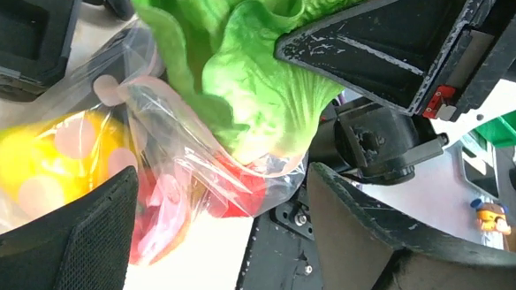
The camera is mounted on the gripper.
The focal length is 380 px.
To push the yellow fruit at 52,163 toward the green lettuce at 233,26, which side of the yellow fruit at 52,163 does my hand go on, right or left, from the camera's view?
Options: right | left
left
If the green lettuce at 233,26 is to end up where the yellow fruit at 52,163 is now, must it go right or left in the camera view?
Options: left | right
left
